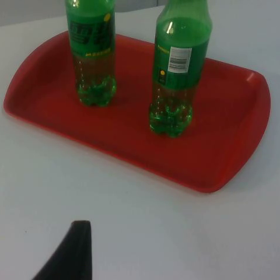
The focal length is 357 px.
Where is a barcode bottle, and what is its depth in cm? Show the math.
Location: (176, 70)
Endpoints: (153, 65), (201, 69)
Size in the image = √((201 − 153)² + (69 − 65)²) = 48 px
Real size ≈ 5.7 cm
Distance = focal length × real size / size in the image = 357 × 5.7 / 48 = 42.4 cm
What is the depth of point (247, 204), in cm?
44.1
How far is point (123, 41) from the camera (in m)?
0.646
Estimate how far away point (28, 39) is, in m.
0.682
